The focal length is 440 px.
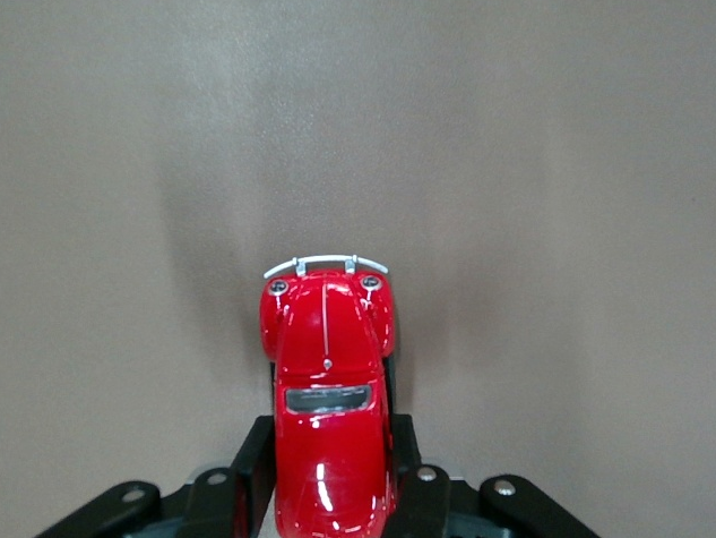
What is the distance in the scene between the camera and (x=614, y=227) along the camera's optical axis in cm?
16.3

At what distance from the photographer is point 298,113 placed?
15.7 cm

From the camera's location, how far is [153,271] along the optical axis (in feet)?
0.530

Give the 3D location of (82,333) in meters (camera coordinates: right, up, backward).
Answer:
(-0.103, -0.024, -0.163)

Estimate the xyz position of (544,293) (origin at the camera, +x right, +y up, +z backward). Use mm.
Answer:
(71, -9, -165)

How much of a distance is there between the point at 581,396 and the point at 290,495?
0.116 m

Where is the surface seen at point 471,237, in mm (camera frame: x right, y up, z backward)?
(42, 12, -162)

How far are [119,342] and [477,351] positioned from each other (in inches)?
5.32

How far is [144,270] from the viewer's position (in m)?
0.161

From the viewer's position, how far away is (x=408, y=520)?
9.0 cm

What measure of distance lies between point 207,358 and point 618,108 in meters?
0.178

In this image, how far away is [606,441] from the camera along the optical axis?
17.1cm

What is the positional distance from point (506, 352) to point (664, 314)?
2.49 inches

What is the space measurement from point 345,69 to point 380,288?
7.9 cm

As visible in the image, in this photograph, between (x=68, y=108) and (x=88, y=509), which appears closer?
(x=88, y=509)

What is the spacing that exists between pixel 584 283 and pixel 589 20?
0.095 m

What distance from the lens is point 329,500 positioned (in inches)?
5.04

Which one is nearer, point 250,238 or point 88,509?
point 88,509

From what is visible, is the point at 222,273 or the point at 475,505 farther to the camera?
the point at 222,273

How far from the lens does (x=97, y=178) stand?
158 millimetres

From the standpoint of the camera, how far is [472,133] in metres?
0.159
